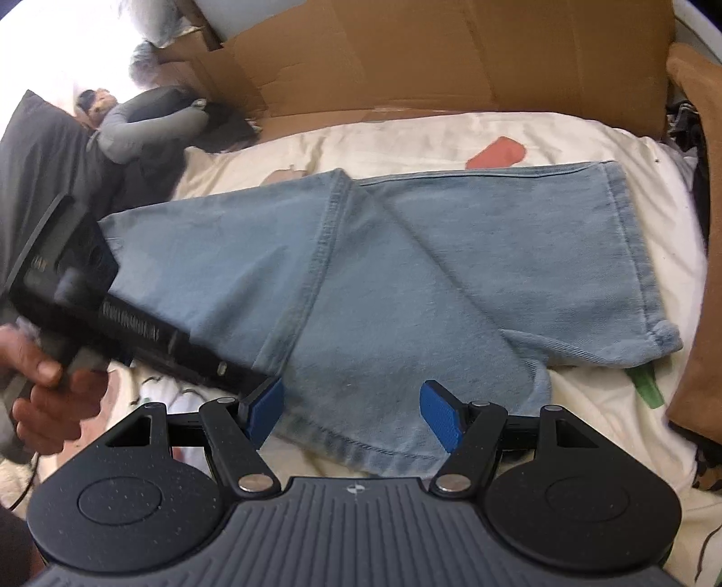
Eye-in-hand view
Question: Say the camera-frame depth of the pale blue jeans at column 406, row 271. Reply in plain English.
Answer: It's about 0.274 m away.

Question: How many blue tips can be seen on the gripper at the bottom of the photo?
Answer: Two

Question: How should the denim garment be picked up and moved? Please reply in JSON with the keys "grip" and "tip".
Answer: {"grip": "pinch a hem or edge of the fabric", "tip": "lift slowly so the folds don't bunch up"}

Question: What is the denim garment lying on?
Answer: A cream patterned sheet

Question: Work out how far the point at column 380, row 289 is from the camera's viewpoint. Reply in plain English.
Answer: About 0.276 m.

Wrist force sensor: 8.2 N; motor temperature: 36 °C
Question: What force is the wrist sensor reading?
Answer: 8.2 N

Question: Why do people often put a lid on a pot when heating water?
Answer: A lid keeps the heat in, so the water boils sooner.

